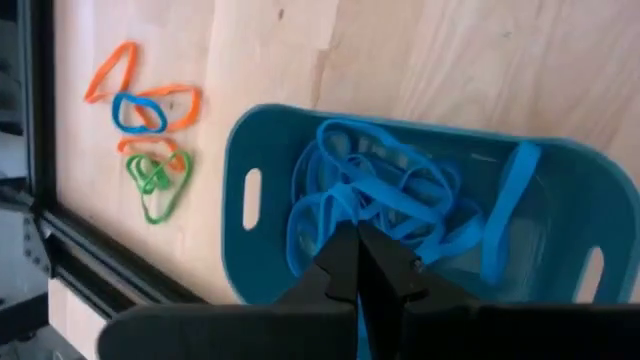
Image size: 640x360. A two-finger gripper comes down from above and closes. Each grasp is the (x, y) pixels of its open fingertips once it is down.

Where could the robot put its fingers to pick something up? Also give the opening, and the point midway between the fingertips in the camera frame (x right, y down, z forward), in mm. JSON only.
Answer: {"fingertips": [[143, 139], [147, 88]], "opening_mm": 41, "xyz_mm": [-145, -56, 264]}

